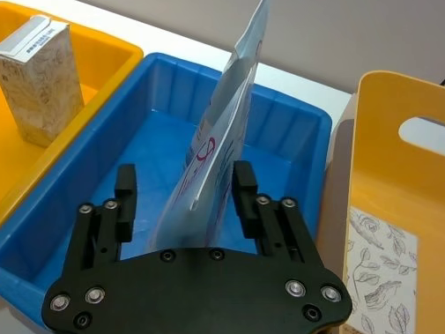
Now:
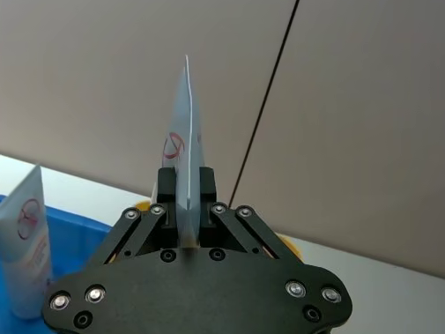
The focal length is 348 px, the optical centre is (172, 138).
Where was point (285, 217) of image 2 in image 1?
out of view
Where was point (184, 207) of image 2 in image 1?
moved
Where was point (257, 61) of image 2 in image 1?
out of view
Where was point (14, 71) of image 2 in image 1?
out of view
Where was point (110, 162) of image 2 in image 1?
[272, 30]
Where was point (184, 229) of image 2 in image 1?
moved
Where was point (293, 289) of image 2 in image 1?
on the gripper
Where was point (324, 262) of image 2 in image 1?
out of view
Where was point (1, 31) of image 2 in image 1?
out of view
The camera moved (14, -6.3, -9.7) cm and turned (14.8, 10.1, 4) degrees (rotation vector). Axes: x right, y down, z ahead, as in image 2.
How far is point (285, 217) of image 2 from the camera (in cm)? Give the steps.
In image 1: out of view, so can't triangulate
Depth ≈ 54.5 cm
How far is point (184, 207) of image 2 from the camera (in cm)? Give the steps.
In image 1: it moved, so can't triangulate
Depth ≈ 14.9 cm
